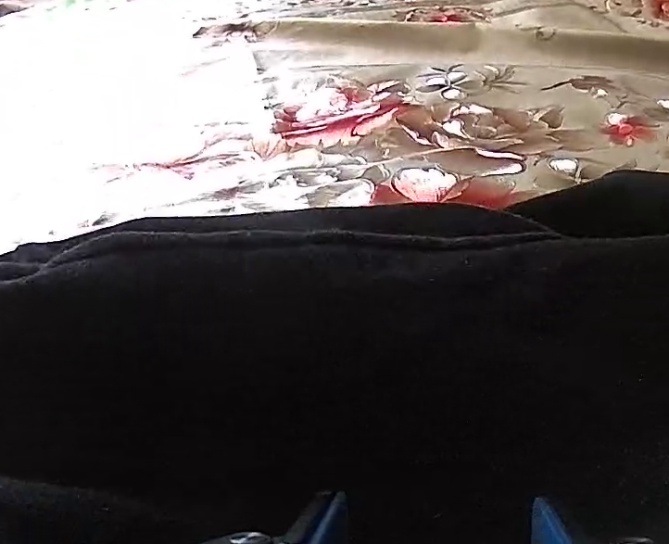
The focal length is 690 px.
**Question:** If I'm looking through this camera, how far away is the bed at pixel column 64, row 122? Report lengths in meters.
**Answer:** 0.531

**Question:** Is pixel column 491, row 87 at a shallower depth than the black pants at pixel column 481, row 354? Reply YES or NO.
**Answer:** NO

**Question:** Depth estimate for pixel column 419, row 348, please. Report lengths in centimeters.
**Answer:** 17.5

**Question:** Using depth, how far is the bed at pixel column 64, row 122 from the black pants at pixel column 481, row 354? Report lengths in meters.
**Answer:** 0.466

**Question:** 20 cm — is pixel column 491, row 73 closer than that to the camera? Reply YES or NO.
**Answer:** NO

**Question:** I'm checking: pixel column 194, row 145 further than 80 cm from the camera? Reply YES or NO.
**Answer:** NO

